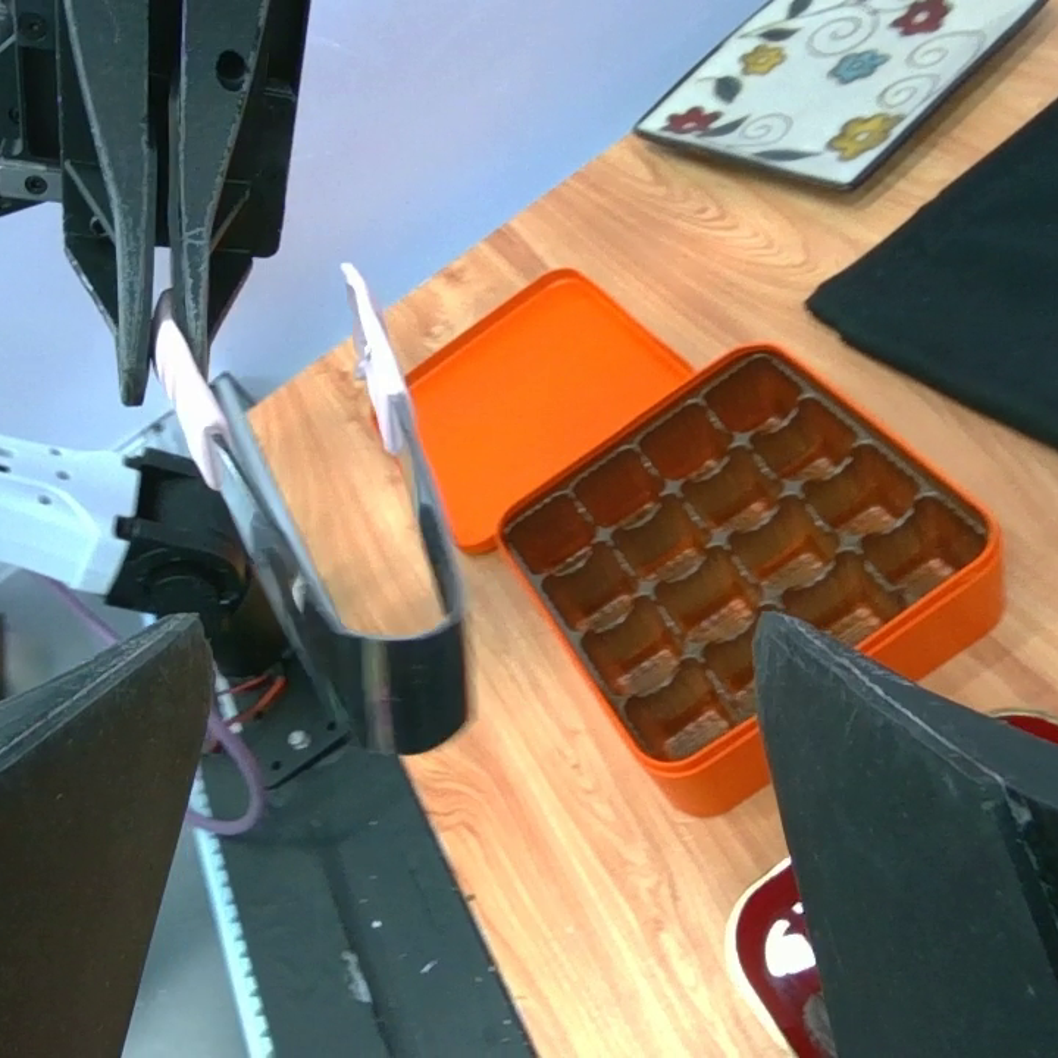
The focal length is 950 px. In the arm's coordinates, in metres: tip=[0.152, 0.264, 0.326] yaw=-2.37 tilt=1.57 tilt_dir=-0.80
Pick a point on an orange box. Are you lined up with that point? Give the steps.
Orange box: pixel (692, 501)
Going straight down, the gripper lands at: (814, 1034)
Error right in the image ~ -0.003 m
Error up in the image ~ 0.244 m
Image right, in the arm's axes = (cos(yaw), sin(yaw)) = (cos(-2.37), sin(-2.37)) = (-0.717, -0.697)
Image up, in the arm's axes = (-sin(yaw), cos(yaw)) = (0.697, -0.717)
Move = error right * image right + error up * image up = -0.003 * (-0.717, -0.697) + 0.244 * (0.697, -0.717) = (0.172, -0.173) m
New position = tip + move = (0.152, 0.264) + (0.172, -0.173) = (0.324, 0.091) m
Distance to move = sqrt(0.172**2 + (-0.173)**2) = 0.244 m
Lined up (within 0.02 m)? 0.244 >= 0.02, so no
